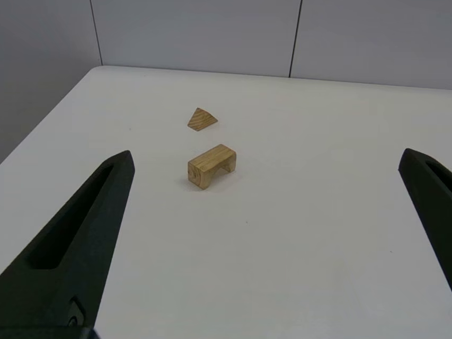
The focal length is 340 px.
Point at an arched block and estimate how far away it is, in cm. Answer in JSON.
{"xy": [211, 166], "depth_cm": 41.9}
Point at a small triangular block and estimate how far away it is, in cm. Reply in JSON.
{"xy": [202, 119], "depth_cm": 54.8}
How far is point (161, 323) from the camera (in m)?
0.292
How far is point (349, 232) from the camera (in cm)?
39.1
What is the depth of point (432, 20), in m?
0.651
